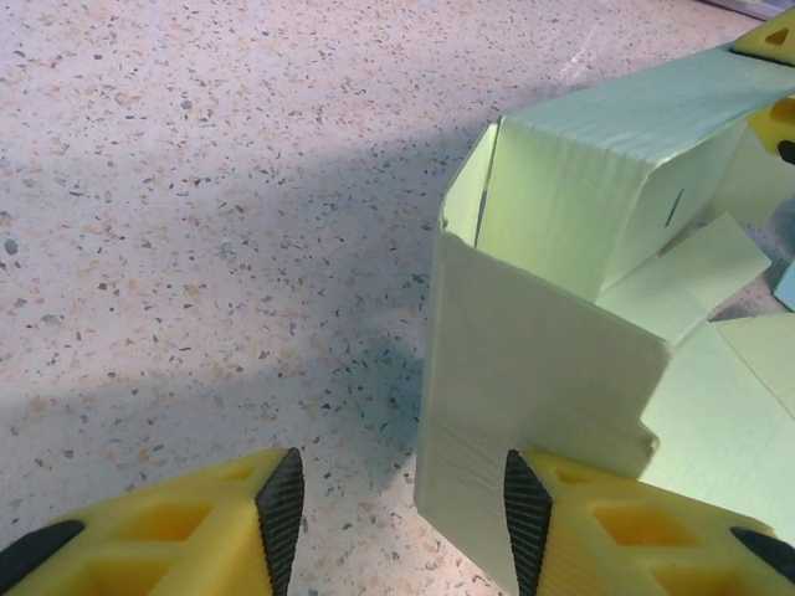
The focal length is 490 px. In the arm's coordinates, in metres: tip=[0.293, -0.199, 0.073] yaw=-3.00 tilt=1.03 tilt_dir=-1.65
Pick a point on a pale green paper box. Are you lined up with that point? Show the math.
Pale green paper box: at (547, 360)
Spot straight below the gripper: (334, 509)
Error right in the image ≈ 0.014 m
Error up in the image ≈ 0.014 m
Image right, in the arm's axes = (cos(yaw), sin(yaw)) = (cos(-3.00), sin(-3.00)) = (-0.990, -0.141)
Image up, in the arm's axes = (-sin(yaw), cos(yaw)) = (0.141, -0.990)
Move = error right · image right + error up · image up = 0.014 · (-0.990, -0.141) + 0.014 · (0.141, -0.990) = (-0.012, -0.016) m
Target = tip + move = (0.293, -0.199) + (-0.012, -0.016) = (0.281, -0.215) m
Length of the move = √((-0.012)² + (-0.016)²) = 0.02000 m
Lined up (within 0.02 m)? 0.02000 ≥ 0.02, so no
